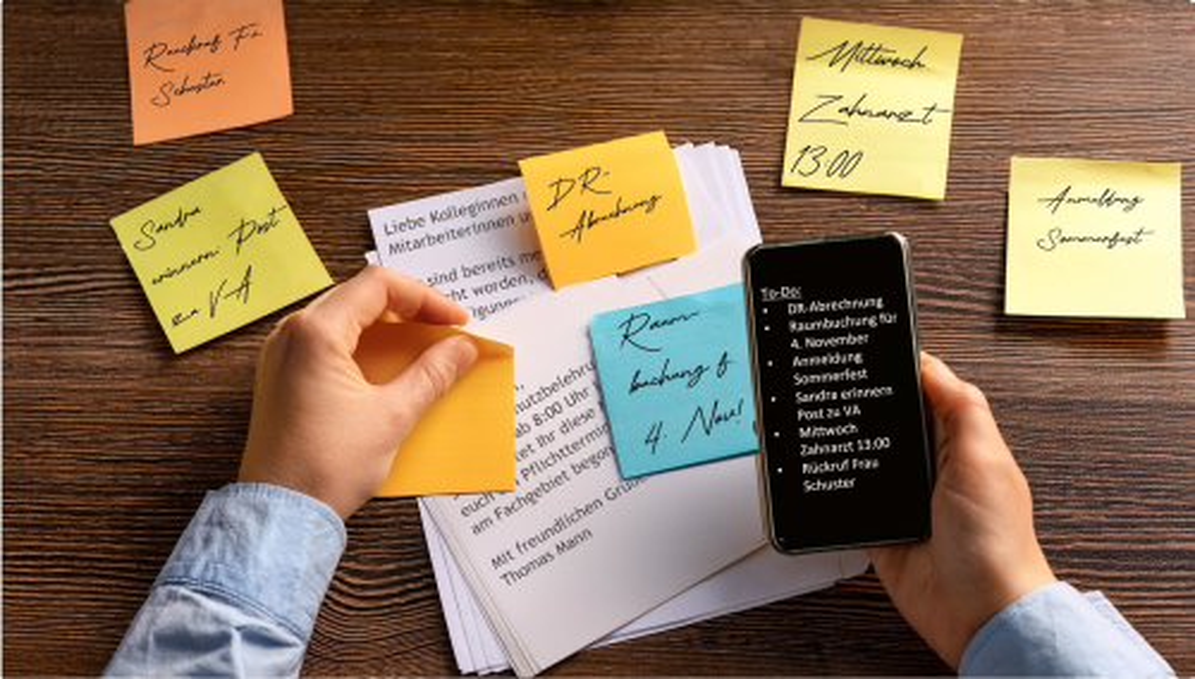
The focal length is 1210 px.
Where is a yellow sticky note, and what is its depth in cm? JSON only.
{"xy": [218, 252], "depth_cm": 58.6}
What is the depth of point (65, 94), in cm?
61.6
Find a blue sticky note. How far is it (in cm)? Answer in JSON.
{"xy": [677, 381], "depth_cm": 56.2}
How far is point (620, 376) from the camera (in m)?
0.56
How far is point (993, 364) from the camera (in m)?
0.56
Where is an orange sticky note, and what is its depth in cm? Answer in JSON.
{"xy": [608, 209], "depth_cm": 58.1}
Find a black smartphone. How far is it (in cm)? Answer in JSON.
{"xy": [837, 393], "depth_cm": 49.7}
